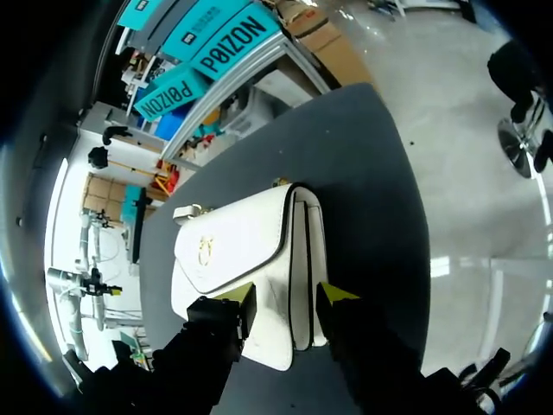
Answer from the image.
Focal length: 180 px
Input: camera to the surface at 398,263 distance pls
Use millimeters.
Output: The surface at 398,263 sits about 114mm away.
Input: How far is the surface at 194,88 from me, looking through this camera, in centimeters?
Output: Roughly 54.8cm from the viewpoint.
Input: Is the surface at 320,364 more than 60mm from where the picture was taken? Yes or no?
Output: Yes
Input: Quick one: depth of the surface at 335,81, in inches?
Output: The depth is 23.8in.
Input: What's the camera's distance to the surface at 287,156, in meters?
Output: Roughly 0.205m.
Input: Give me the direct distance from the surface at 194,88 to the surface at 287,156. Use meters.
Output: About 0.678m apart.
